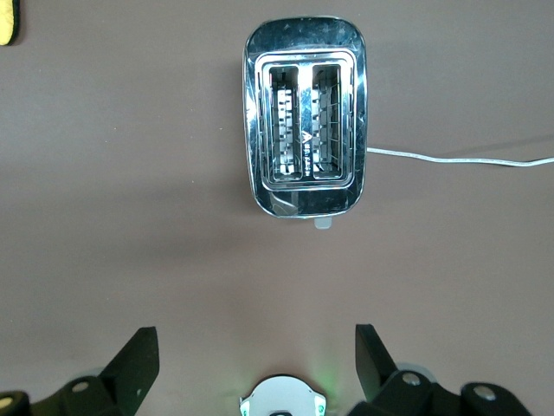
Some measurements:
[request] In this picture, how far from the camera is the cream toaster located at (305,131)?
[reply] 42.1 centimetres
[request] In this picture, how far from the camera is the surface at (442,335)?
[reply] 69.5 centimetres
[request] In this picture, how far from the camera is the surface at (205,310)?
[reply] 68.7 centimetres
